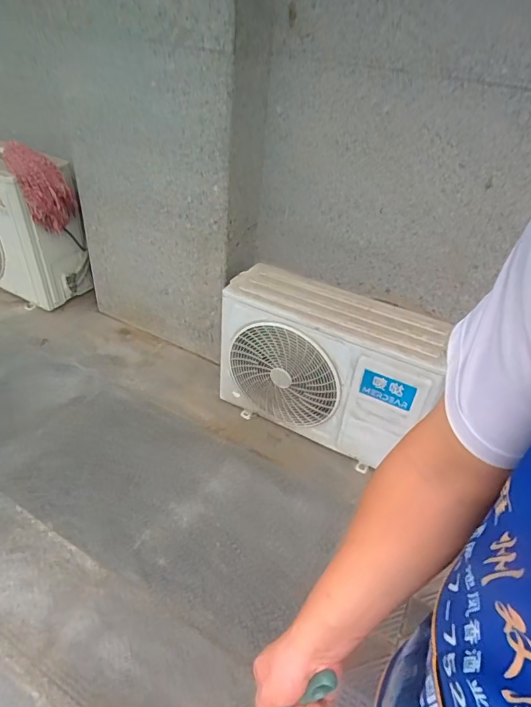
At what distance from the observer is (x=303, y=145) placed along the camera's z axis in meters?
1.561

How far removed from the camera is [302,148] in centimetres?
156.8

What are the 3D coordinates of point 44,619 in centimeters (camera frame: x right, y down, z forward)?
(-57.9, 69.5, 115.5)

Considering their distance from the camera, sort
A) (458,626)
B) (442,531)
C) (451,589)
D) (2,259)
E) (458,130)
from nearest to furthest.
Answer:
(458,626), (451,589), (442,531), (458,130), (2,259)

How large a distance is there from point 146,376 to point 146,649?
40.28 inches

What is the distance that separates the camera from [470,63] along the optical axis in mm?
1223

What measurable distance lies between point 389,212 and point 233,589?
1303 mm

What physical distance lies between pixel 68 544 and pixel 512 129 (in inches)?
69.19

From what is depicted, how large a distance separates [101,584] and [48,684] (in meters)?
0.233

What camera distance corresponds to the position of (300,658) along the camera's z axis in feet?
1.502

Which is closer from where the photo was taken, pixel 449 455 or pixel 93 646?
pixel 449 455

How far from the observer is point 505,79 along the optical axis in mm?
1209

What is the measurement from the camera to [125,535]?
1346 millimetres

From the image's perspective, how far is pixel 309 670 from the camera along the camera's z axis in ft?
1.501

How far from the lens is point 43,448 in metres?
1.556

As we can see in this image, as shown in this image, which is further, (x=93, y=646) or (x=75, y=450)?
(x=75, y=450)

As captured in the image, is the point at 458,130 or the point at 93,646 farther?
the point at 458,130

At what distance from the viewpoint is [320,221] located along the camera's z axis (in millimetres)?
1667

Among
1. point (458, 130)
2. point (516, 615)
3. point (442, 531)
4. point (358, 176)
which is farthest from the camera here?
point (358, 176)

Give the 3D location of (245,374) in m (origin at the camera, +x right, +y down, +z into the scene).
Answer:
(-0.073, 0.078, 1.637)

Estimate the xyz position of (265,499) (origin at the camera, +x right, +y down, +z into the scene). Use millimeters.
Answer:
(-1, 495, 1499)

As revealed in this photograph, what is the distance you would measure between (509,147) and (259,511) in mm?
1345

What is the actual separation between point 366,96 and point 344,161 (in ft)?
0.666
